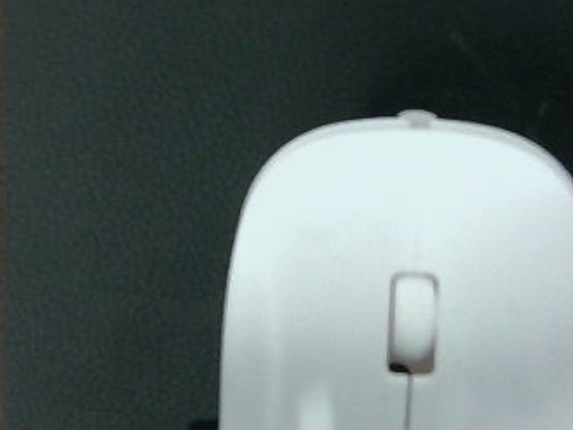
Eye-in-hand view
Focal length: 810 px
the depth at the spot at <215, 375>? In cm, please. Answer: Roughly 17.0 cm
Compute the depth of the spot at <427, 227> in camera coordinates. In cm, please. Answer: Roughly 13.4 cm
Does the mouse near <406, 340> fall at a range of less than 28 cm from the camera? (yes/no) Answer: Yes
